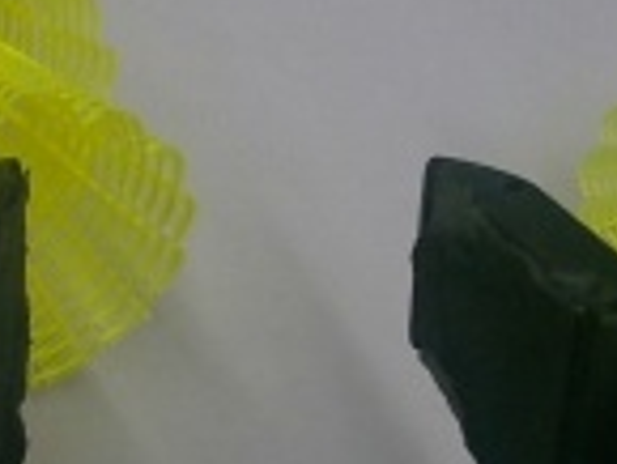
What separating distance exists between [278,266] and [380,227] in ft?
0.087

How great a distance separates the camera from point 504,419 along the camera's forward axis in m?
0.088

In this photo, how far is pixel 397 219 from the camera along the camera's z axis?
200mm

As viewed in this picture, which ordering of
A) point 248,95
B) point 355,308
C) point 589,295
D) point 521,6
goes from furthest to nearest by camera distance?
1. point 521,6
2. point 248,95
3. point 355,308
4. point 589,295

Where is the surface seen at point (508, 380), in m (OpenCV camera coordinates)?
(0.017, 0.013, 0.086)

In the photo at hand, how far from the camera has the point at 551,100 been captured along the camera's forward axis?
0.241 m

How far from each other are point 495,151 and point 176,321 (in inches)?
3.68

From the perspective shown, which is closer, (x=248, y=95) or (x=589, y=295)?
(x=589, y=295)

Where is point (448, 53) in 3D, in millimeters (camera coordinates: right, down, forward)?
(34, -45, 238)

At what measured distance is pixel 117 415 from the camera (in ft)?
0.502

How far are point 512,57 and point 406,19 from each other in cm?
2.9

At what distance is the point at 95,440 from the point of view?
149 mm

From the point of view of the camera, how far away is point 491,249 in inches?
3.52

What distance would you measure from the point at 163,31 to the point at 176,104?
21 mm

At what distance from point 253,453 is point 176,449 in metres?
0.013

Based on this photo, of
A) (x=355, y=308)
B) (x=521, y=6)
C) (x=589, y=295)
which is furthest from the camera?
(x=521, y=6)

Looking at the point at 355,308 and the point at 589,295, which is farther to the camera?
the point at 355,308

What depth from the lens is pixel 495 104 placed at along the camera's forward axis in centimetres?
23.3

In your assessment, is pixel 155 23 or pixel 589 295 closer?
pixel 589 295

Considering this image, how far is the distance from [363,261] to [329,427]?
0.037m

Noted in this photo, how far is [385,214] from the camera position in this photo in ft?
0.656

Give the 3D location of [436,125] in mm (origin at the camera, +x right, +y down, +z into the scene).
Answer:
(28, -25, 221)

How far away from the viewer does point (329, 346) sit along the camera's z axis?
0.177 m
